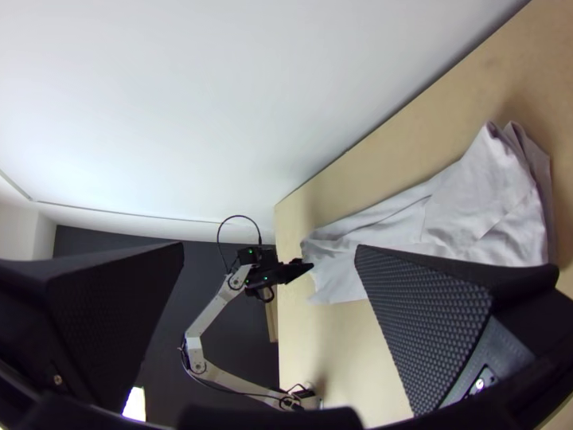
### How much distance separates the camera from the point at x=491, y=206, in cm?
approximately 29.0 cm

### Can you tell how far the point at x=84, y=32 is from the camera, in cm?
approximately 25.4 cm

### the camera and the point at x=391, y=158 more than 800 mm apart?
nope

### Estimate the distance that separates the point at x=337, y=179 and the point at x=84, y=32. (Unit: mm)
approximately 638 mm

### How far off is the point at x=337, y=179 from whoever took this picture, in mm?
approximately 690 mm

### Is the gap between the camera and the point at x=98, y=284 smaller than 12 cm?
yep

